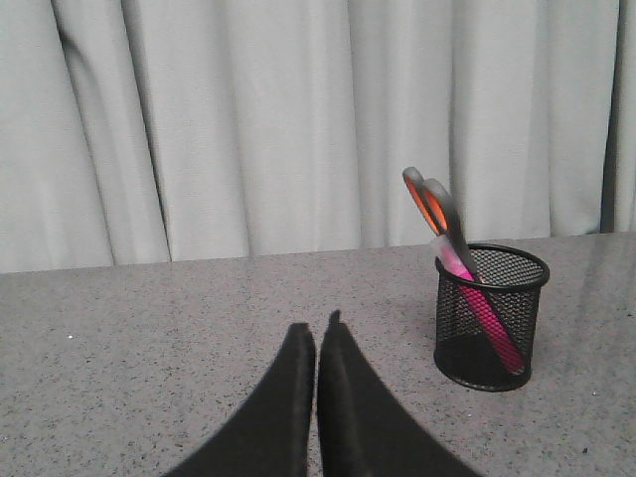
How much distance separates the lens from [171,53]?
1.865 ft

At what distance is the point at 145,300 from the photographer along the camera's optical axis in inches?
21.89

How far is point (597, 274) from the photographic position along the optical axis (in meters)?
0.60

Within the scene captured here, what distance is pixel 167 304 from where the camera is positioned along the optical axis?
546 millimetres

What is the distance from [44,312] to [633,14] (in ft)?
2.69

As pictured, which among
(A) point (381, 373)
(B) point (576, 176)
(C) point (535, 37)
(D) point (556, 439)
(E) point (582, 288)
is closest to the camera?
(D) point (556, 439)

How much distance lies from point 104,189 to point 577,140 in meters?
0.66

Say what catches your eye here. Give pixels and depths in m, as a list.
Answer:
- bin (490,316): 0.382 m

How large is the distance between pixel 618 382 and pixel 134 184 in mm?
549

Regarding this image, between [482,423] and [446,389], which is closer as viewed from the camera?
[482,423]

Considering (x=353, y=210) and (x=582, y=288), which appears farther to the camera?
(x=353, y=210)

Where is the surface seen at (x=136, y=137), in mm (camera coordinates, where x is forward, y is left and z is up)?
(595, 220, 98)

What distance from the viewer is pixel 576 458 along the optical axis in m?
0.33

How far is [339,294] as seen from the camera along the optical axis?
1.848 ft

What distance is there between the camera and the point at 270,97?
0.64 meters

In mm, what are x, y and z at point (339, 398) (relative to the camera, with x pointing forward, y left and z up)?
(80, -3, -29)

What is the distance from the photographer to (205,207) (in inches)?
25.24

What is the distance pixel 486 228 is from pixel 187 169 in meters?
0.43
